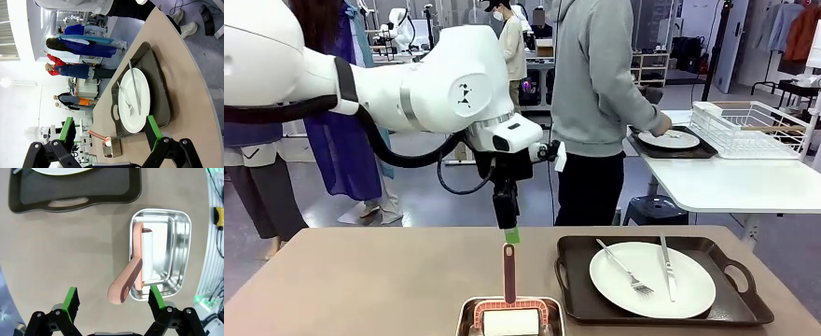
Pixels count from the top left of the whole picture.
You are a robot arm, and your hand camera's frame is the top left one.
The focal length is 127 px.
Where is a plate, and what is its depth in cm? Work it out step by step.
Location: (134, 100)
Opposite edges: (134, 67), (134, 133)
Span in the image = 133 - 67 = 66 px
Real span ≈ 25.1 cm
Depth = focal length × real span / span in the image = 127 × 25.1 / 66 = 48.3 cm
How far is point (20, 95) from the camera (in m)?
4.31
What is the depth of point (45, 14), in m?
3.34
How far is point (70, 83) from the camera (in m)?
4.77
